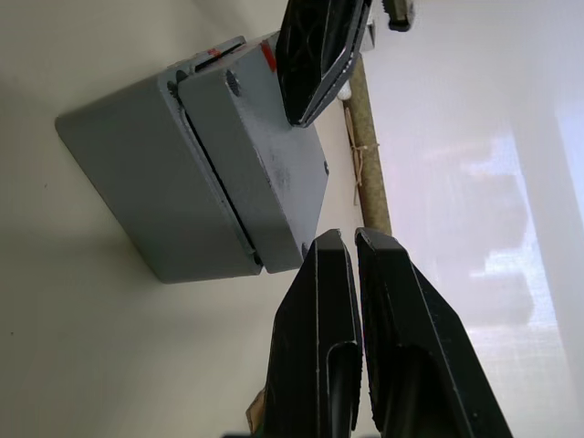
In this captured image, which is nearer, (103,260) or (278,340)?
(278,340)

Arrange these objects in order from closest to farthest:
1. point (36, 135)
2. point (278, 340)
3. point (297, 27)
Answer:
point (278, 340), point (36, 135), point (297, 27)

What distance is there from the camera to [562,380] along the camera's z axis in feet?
2.48

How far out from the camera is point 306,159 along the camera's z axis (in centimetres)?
14.9

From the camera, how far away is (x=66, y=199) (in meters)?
0.10

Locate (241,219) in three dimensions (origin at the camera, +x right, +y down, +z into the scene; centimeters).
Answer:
(-1.6, 0.1, 11.3)

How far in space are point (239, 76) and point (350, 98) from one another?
63.3cm

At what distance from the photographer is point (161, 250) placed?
12.1 cm

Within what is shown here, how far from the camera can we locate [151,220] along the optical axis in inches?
4.52

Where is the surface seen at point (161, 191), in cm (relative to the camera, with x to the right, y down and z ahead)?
(-3.9, -0.8, 10.7)

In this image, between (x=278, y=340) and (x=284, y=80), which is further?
(x=284, y=80)

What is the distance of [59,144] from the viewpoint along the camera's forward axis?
0.10m

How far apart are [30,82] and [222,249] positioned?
0.232ft

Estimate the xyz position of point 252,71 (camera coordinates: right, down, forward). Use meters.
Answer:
(-0.012, -0.045, 0.111)

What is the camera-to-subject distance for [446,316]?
0.211 feet

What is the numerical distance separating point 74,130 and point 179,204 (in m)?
0.04

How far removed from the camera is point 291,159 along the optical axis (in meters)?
0.13

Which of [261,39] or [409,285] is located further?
[261,39]

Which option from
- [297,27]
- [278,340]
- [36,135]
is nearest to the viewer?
[278,340]

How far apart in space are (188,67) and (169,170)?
0.03 metres

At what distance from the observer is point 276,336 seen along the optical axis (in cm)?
6.5

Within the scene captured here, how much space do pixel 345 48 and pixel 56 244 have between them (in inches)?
4.41

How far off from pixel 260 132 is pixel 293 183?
0.03m
